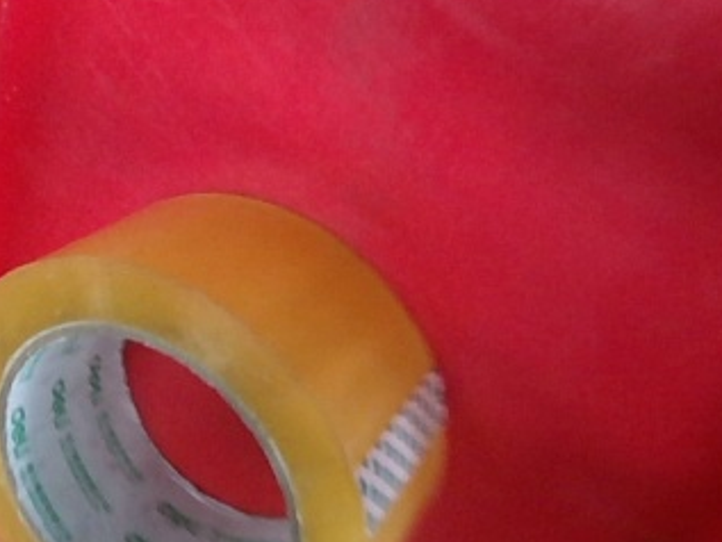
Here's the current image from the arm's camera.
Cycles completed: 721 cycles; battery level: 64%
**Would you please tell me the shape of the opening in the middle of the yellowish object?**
The opening is round.

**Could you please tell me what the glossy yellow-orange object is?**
A roll of tape

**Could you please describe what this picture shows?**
A roll of yellowish tape with a white printed inner core rests on a plain red surface.

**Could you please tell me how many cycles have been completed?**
721 cycles

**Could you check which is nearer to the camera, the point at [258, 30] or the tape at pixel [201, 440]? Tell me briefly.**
The point at [258, 30], it seems.

